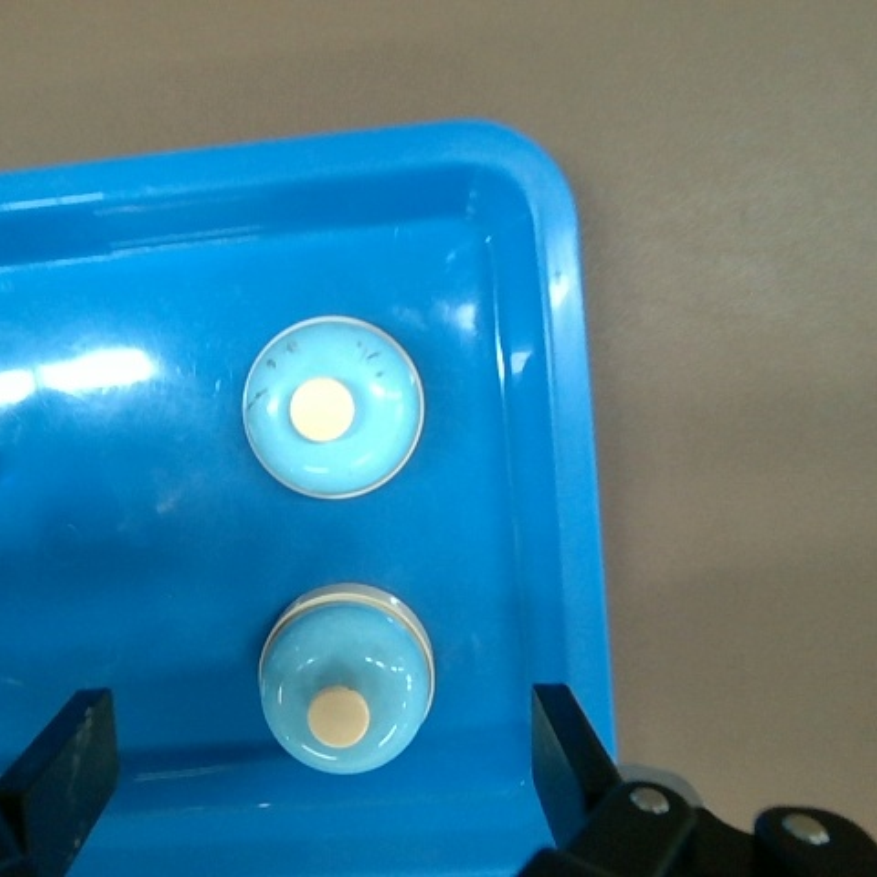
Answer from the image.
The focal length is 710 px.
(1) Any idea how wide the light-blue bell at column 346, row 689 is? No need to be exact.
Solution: 59 mm
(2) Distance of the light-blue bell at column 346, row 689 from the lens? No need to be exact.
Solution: 225 mm
